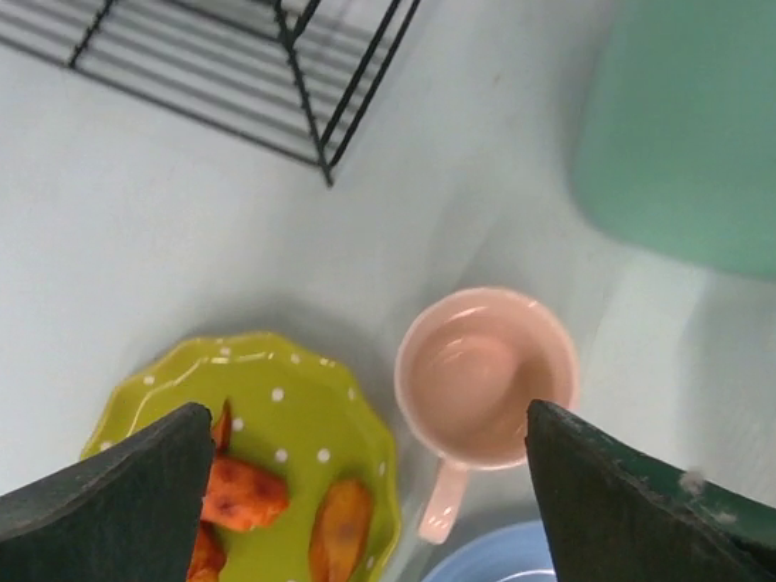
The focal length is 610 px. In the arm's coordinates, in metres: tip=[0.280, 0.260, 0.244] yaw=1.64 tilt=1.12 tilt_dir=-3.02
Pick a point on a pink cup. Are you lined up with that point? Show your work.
Pink cup: pixel (487, 355)
Spot straight below the gripper: (409, 458)
Offset right in the picture ~ 0.049 m
Offset up in the picture ~ 0.062 m
Picture right, in the arm's axes = (cos(yaw), sin(yaw)) = (cos(1.64), sin(1.64)) = (-0.069, 0.998)
Picture up, in the arm's axes = (-sin(yaw), cos(yaw)) = (-0.998, -0.069)
Move = offset right * picture right + offset up * picture up = 0.049 * (-0.069, 0.998) + 0.062 * (-0.998, -0.069) = (-0.065, 0.045) m
Target = tip + move = (0.280, 0.260) + (-0.065, 0.045) = (0.215, 0.305) m
Length of the move = sqrt((-0.065)**2 + 0.045**2) = 0.079 m
Lined up (within 0.02 m)? 0.079 >= 0.02, so no
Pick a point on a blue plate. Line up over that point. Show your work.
Blue plate: pixel (500, 568)
Spot straight below the gripper: (409, 458)
Offset right in the picture ~ 0.051 m
Offset up in the picture ~ -0.062 m
Picture right, in the arm's axes = (cos(yaw), sin(yaw)) = (cos(1.64), sin(1.64)) = (-0.069, 0.998)
Picture up, in the arm's axes = (-sin(yaw), cos(yaw)) = (-0.998, -0.069)
Move = offset right * picture right + offset up * picture up = 0.051 * (-0.069, 0.998) + (-0.062) * (-0.998, -0.069) = (0.058, 0.055) m
Target = tip + move = (0.280, 0.260) + (0.058, 0.055) = (0.338, 0.315) m
Length of the move = sqrt(0.058**2 + 0.055**2) = 0.080 m
Already lined up (within 0.02 m)? 0.080 >= 0.02, so no
